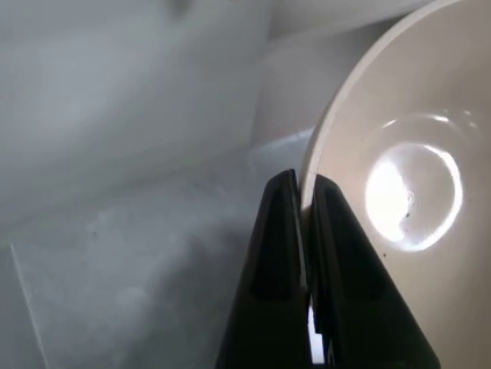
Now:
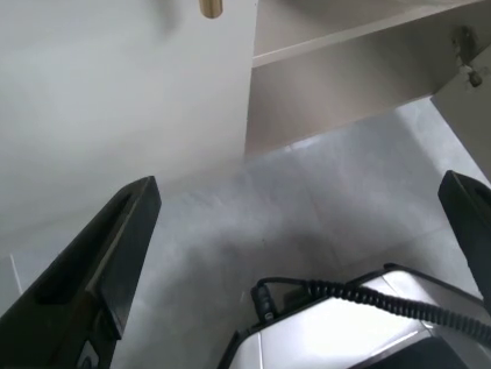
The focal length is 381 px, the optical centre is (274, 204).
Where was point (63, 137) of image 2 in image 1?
[65, 128]
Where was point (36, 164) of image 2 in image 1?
[37, 155]
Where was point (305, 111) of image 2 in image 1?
[311, 99]
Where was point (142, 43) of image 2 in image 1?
[151, 30]
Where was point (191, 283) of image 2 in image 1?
[193, 273]
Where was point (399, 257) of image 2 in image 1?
hidden
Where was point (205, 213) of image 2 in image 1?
[207, 202]
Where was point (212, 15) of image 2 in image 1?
out of view
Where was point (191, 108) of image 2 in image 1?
[198, 98]
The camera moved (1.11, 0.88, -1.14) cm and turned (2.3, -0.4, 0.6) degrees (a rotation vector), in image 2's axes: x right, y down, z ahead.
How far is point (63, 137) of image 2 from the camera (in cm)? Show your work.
In image 1: (65, 128)
Lens distortion: small
With the camera's turn undone = (65, 128) rotated by (-2.3, 0.4, -0.6) degrees = (69, 146)
Parallax in y = 146 - 137 = 9 px, too small to triangulate
Estimated depth ≈ 31.1 cm
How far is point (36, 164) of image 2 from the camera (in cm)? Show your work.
In image 1: (37, 155)
Lens distortion: small
With the camera's turn undone = (37, 155) rotated by (-2.3, 0.4, -0.6) degrees = (41, 173)
Parallax in y = 173 - 164 = 9 px, too small to triangulate
Estimated depth ≈ 33.8 cm
